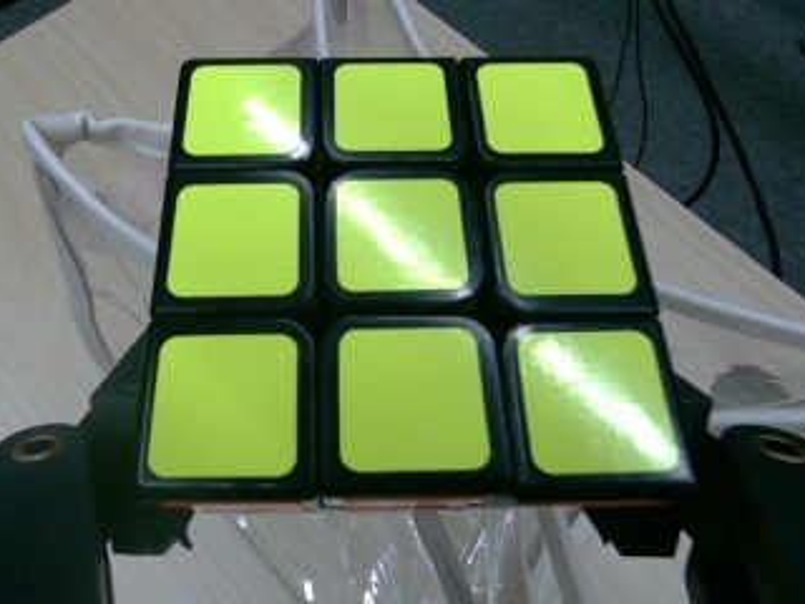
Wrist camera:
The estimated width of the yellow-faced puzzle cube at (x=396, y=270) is 6.6 cm.
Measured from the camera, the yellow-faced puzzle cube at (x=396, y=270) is 7.4 cm away.
